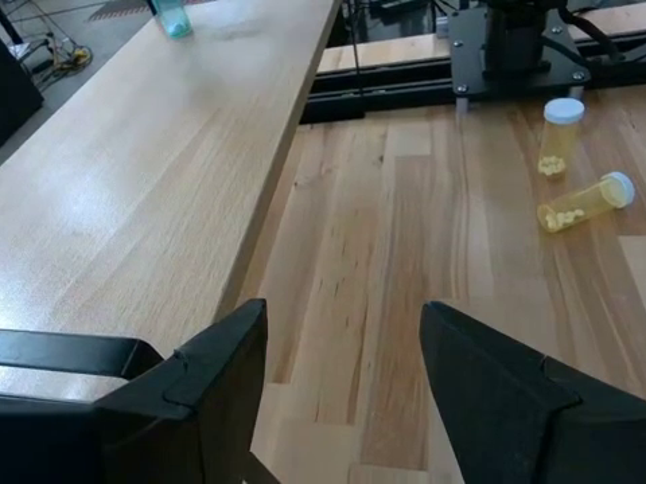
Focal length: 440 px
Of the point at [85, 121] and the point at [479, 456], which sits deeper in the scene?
the point at [85, 121]
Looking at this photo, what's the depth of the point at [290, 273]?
35.2 centimeters
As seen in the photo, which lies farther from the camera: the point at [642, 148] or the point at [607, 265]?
the point at [642, 148]
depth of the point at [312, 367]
29.0 centimeters
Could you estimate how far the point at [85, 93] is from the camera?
32.7 centimeters
